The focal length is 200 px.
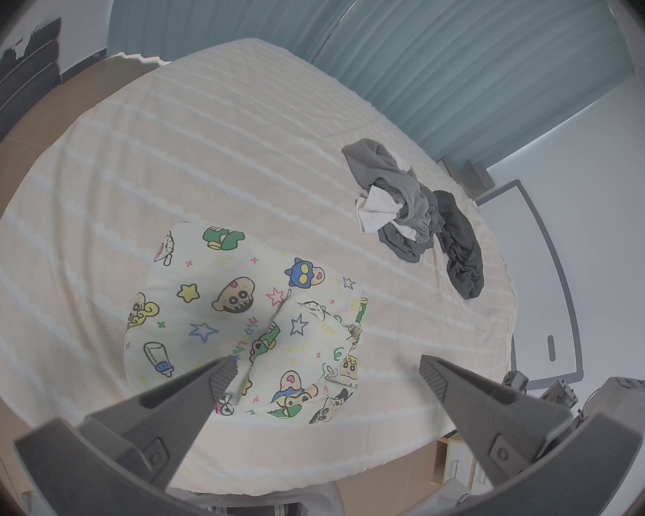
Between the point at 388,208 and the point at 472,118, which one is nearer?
the point at 388,208

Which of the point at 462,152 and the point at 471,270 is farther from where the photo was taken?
the point at 462,152

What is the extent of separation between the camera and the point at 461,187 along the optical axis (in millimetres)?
1269

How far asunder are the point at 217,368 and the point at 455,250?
774 millimetres

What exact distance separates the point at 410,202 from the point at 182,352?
19.41 inches

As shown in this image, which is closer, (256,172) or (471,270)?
(256,172)

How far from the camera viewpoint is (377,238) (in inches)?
18.05

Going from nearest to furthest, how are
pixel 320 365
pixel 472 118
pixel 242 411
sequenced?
pixel 242 411
pixel 320 365
pixel 472 118

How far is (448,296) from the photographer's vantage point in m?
0.54

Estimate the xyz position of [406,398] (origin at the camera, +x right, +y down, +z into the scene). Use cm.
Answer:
(17.0, 28.6, 32.4)

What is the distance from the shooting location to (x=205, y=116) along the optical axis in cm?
32.5

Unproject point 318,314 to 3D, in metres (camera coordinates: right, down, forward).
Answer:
(-0.005, 0.074, 0.252)

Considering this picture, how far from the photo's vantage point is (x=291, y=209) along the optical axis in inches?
13.78

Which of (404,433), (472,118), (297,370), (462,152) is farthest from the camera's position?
(462,152)

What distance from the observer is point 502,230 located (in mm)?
1136

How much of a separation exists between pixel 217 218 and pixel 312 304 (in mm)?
189

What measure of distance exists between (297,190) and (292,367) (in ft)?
1.01

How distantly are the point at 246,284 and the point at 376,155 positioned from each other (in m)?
0.46

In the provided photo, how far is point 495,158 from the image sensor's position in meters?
1.30

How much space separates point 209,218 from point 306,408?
0.952ft

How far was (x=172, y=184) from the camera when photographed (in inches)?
9.81

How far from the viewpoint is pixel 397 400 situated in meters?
0.31

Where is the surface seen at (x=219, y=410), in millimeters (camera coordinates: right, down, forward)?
(-100, 146, 145)
